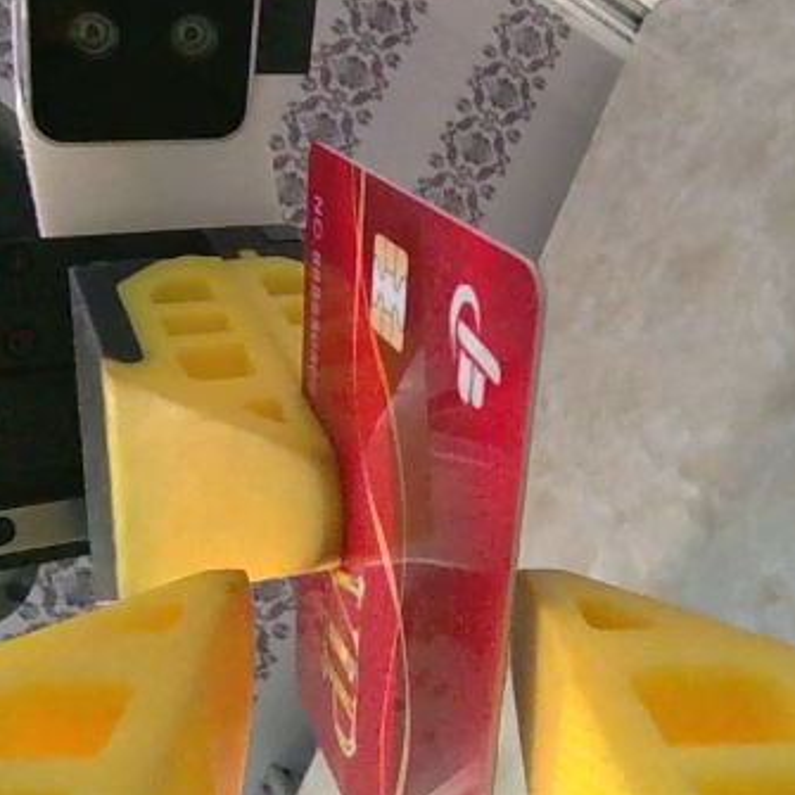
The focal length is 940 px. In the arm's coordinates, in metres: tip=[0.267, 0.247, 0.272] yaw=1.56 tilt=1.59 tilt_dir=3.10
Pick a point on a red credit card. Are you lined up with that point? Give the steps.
Red credit card: pixel (437, 444)
Spot straight below the gripper: (436, 641)
Offset right in the image ≈ 0.017 m
Offset up in the image ≈ 0.006 m
Image right, in the arm's axes = (cos(yaw), sin(yaw)) = (cos(1.56), sin(1.56)) = (0.011, 1.000)
Image up, in the arm's axes = (-sin(yaw), cos(yaw)) = (-1.000, 0.011)
Move = offset right × image right + offset up × image up = 0.017 × (0.011, 1.000) + 0.006 × (-1.000, 0.011) = (-0.006, 0.017) m
New position = tip + move = (0.267, 0.247) + (-0.006, 0.017) = (0.261, 0.264) m
Length of the move = √((-0.006)² + 0.017²) = 0.018 m
Lined up (within 0.02 m)? 0.018 < 0.02, so yes
